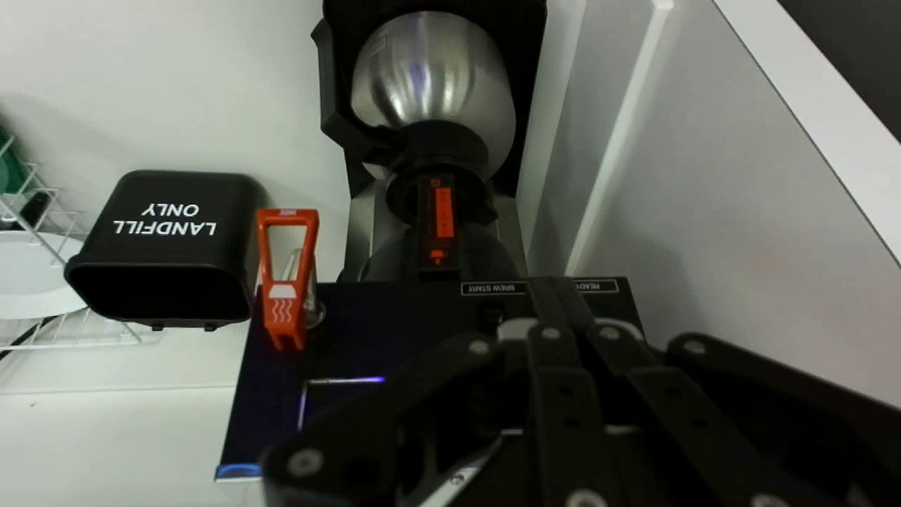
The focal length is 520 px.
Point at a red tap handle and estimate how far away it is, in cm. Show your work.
Position in the image: (286, 294)
Endpoints: (287, 209), (287, 348)
Apparent size = 348 - 209 = 139 px
Real size: about 6.6 cm
Distance = focal length * real size / apparent size = 520 * 6.6 / 139 = 24.7 cm
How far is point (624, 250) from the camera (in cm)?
47.7
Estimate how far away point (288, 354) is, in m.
0.268
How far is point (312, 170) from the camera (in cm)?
68.5
